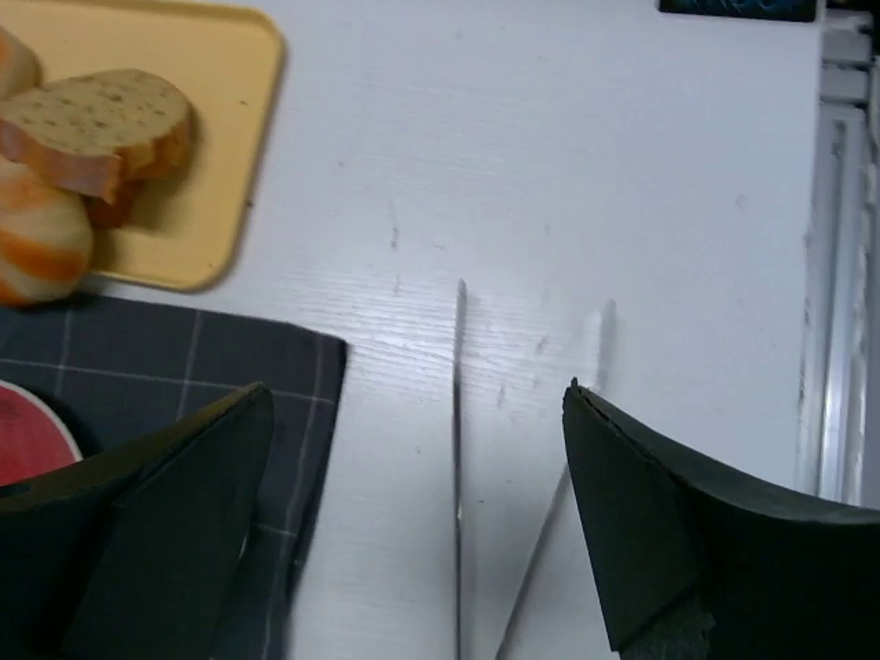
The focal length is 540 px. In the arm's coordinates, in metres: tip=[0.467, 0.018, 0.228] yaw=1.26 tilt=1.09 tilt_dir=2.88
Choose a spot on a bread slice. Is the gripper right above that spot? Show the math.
Bread slice: at (105, 129)
Going straight down, the gripper lands at: (462, 425)
Error right in the picture ≈ -0.229 m
Error up in the picture ≈ 0.186 m
Picture right, in the arm's axes = (cos(yaw), sin(yaw)) = (cos(1.26), sin(1.26)) = (0.306, 0.952)
Picture up, in the arm's axes = (-sin(yaw), cos(yaw)) = (-0.952, 0.306)
Move = error right · picture right + error up · picture up = -0.229 · (0.306, 0.952) + 0.186 · (-0.952, 0.306) = (-0.247, -0.161) m
Target = tip + move = (0.467, 0.018) + (-0.247, -0.161) = (0.220, -0.143) m
Length of the move = √((-0.247)² + (-0.161)²) = 0.295 m
Lined up (within 0.02 m)? 0.295 ≥ 0.02, so no
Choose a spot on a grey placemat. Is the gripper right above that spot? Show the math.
Grey placemat: at (120, 367)
Going straight down, the gripper lands at: (462, 425)
Error right in the picture ≈ -0.243 m
Error up in the picture ≈ 0.038 m
Picture right, in the arm's axes = (cos(yaw), sin(yaw)) = (cos(1.26), sin(1.26)) = (0.306, 0.952)
Picture up, in the arm's axes = (-sin(yaw), cos(yaw)) = (-0.952, 0.306)
Move = error right · picture right + error up · picture up = -0.243 · (0.306, 0.952) + 0.038 · (-0.952, 0.306) = (-0.111, -0.220) m
Target = tip + move = (0.467, 0.018) + (-0.111, -0.220) = (0.356, -0.202) m
Length of the move = √((-0.111)² + (-0.220)²) = 0.246 m
Lined up (within 0.02 m)? 0.246 ≥ 0.02, so no
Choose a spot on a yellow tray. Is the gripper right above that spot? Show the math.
Yellow tray: at (222, 54)
Going straight down, the gripper lands at: (462, 425)
Error right in the picture ≈ -0.184 m
Error up in the picture ≈ 0.280 m
Picture right, in the arm's axes = (cos(yaw), sin(yaw)) = (cos(1.26), sin(1.26)) = (0.306, 0.952)
Picture up, in the arm's axes = (-sin(yaw), cos(yaw)) = (-0.952, 0.306)
Move = error right · picture right + error up · picture up = -0.184 · (0.306, 0.952) + 0.280 · (-0.952, 0.306) = (-0.323, -0.089) m
Target = tip + move = (0.467, 0.018) + (-0.323, -0.089) = (0.144, -0.071) m
Length of the move = √((-0.323)² + (-0.089)²) = 0.335 m
Lined up (within 0.02 m)? 0.335 ≥ 0.02, so no
